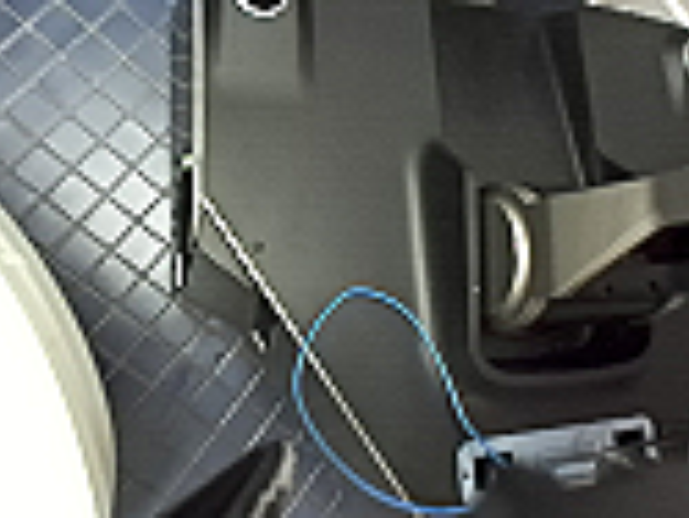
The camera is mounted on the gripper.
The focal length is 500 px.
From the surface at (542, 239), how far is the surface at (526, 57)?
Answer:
32.9 cm
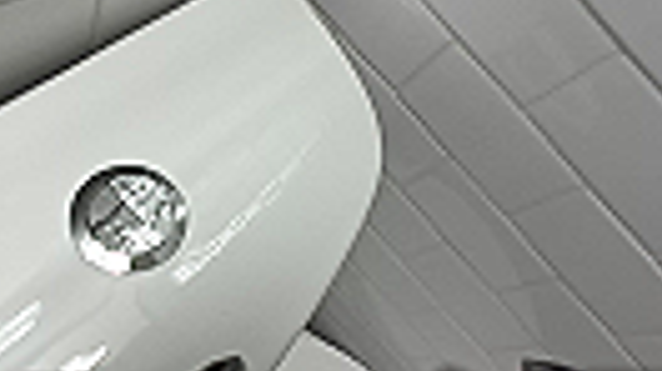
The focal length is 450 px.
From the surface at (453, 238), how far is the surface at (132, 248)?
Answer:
33.8 cm
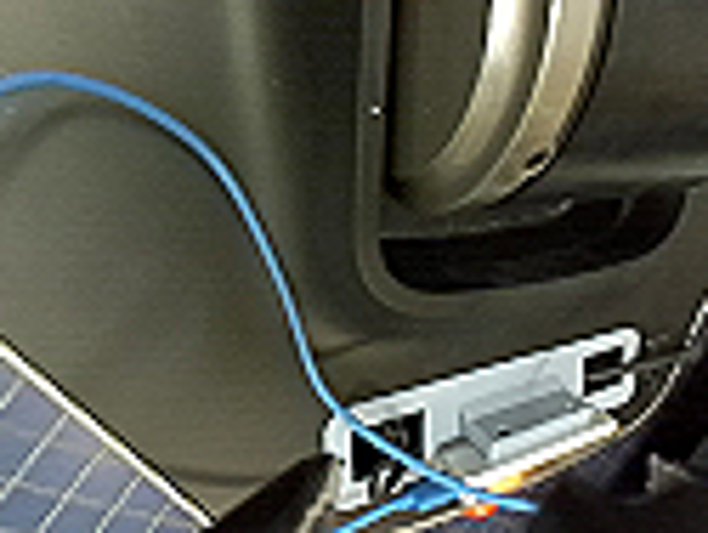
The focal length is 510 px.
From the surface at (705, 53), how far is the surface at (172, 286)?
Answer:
19.4 cm
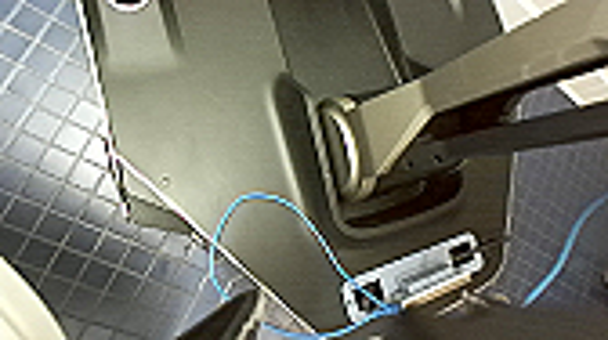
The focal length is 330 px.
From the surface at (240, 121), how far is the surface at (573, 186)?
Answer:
116.7 cm
